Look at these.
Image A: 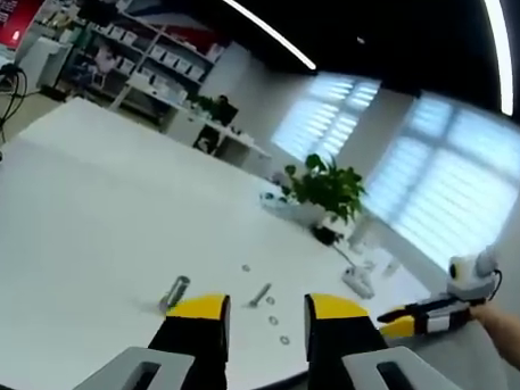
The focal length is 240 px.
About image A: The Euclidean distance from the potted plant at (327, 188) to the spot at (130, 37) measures 5.7 m.
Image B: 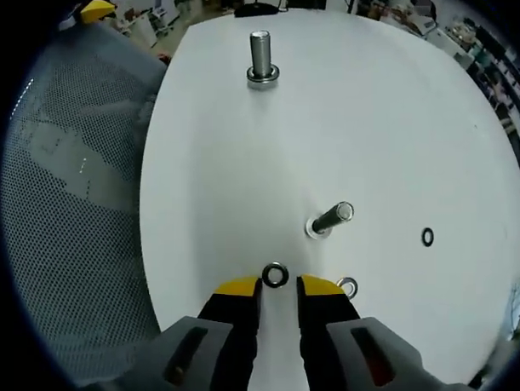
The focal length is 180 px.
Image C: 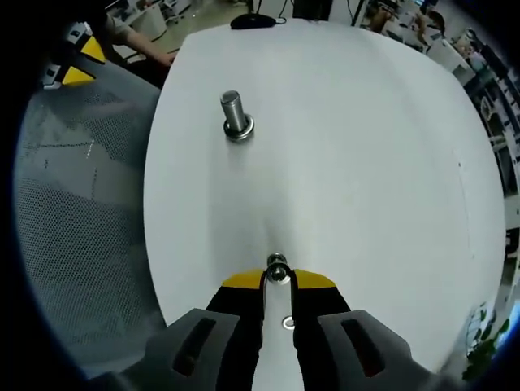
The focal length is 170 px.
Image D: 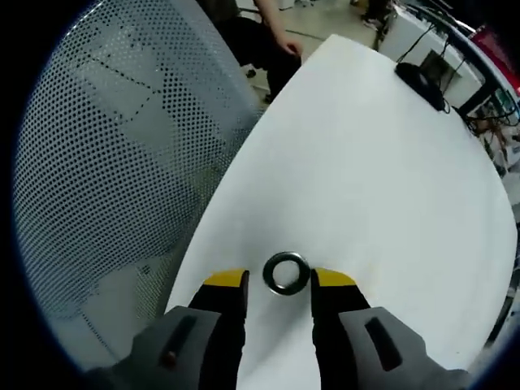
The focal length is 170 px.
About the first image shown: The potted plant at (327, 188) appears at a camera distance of 1.1 m.
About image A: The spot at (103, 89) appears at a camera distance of 3.9 m.
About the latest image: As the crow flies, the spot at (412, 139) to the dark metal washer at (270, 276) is 0.2 m.
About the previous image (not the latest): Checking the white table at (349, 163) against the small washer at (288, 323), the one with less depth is the small washer.
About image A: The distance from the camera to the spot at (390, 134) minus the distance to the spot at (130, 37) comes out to -1.2 m.
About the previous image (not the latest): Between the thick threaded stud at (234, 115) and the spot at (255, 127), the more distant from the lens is the spot at (255, 127).
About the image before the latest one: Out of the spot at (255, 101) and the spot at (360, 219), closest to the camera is the spot at (360, 219).
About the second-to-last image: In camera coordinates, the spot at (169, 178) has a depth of 0.2 m.
